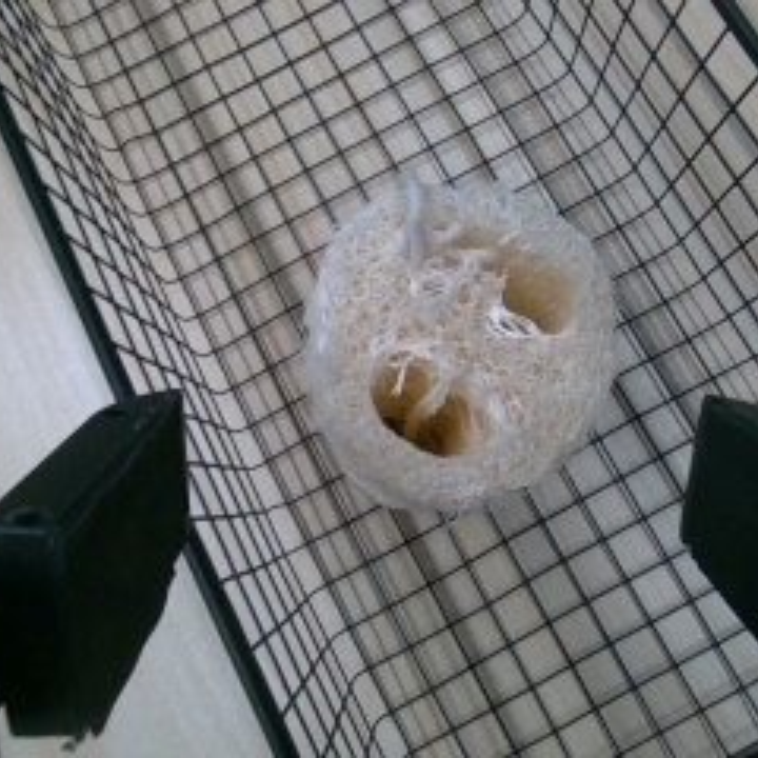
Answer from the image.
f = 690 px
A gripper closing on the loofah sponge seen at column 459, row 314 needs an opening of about 2.2 inches.
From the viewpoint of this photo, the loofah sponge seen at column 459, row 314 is 5.0 inches away.
